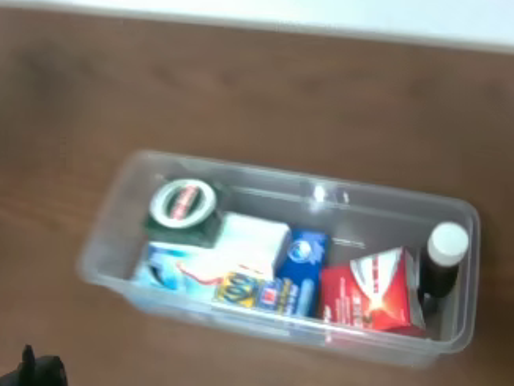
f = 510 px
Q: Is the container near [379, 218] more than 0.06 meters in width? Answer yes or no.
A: yes
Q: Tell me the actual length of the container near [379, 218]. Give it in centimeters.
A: That's around 32.6 centimeters.
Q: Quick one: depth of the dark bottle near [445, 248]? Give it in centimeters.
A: It's 39.9 centimeters away.
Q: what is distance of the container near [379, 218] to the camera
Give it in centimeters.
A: About 47.4 centimeters.
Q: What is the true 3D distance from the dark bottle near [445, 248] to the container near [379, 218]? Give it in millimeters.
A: Roughly 89 millimeters.
